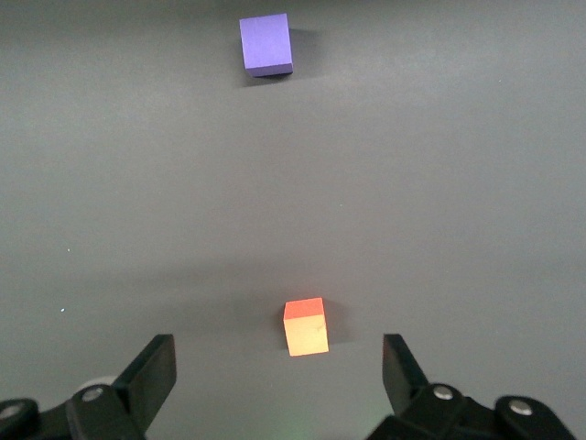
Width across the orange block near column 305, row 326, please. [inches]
2.6 in
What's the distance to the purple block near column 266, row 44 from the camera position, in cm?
45.7 cm
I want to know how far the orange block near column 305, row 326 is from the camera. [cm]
54.0 cm
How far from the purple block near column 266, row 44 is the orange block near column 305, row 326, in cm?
40.2 cm
